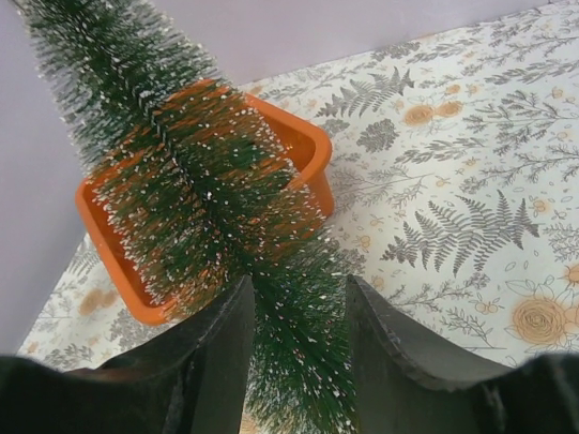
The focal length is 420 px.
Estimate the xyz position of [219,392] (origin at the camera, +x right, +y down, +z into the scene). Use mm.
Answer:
(-15, 39, 91)

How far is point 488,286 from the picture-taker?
0.387m

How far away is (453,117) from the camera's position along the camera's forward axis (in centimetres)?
53.5

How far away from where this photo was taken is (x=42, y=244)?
79.9 centimetres

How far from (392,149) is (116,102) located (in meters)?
0.411

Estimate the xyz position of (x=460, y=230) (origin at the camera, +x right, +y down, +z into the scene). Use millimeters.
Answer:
(180, 15, 435)

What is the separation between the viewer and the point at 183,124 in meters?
0.220

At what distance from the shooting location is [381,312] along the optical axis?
104 mm

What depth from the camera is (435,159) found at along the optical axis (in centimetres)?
50.8

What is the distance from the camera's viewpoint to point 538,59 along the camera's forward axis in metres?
0.525

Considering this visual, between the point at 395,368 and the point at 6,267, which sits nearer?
the point at 395,368

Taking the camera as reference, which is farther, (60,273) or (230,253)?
(60,273)

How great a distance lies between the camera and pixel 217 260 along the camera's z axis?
0.241 m

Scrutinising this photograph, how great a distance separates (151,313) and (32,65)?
2.114 ft

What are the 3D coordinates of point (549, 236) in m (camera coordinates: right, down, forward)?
(0.247, 0.018, 0.388)

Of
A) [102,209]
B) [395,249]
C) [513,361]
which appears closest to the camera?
[513,361]

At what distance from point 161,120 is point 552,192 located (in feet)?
1.264

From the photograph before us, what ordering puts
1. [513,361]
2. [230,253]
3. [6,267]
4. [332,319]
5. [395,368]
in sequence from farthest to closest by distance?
[6,267]
[513,361]
[332,319]
[230,253]
[395,368]

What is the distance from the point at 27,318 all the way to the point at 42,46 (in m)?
0.726

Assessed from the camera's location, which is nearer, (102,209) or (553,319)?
(553,319)

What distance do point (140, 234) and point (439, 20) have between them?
1.978 feet

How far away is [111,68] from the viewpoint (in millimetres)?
201

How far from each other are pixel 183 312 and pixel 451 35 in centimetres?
59.8
